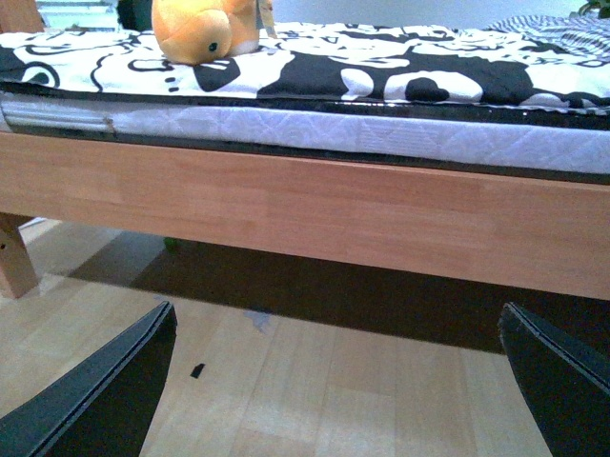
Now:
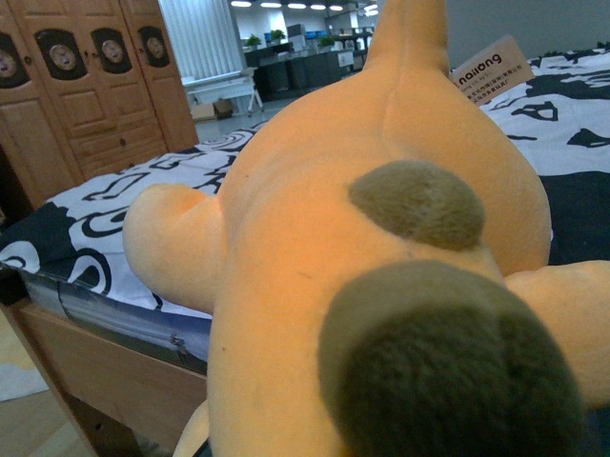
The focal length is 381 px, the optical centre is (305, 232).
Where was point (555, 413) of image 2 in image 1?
on the gripper
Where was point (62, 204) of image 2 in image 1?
out of view
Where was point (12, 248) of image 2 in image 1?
out of view
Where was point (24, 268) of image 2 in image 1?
out of view
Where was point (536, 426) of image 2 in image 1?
on the gripper
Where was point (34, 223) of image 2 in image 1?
out of view
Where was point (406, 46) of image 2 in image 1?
out of view
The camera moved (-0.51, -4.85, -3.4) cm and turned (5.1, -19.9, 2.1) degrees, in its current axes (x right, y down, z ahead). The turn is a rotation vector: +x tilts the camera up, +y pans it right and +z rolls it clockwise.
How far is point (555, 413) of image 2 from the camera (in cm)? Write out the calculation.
Match in image 1: it moves with the camera, so can't triangulate
Depth ≈ 5.8 cm
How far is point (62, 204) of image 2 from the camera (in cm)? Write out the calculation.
Match in image 1: out of view, so can't triangulate
Depth ≈ 52.3 cm
